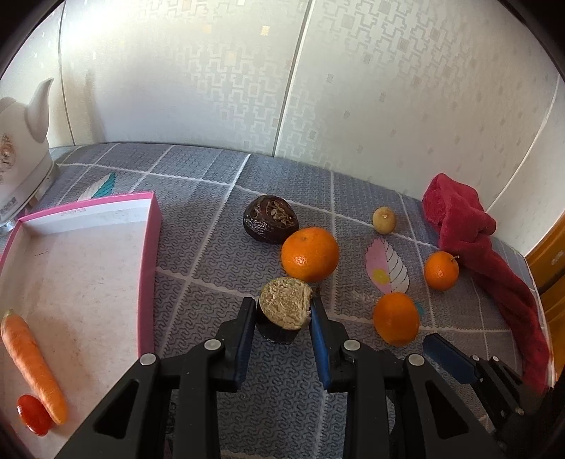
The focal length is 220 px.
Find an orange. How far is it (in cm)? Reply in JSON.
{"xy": [310, 250], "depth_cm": 13.6}
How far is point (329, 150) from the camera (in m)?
0.246
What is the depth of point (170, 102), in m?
0.201
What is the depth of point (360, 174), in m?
0.266
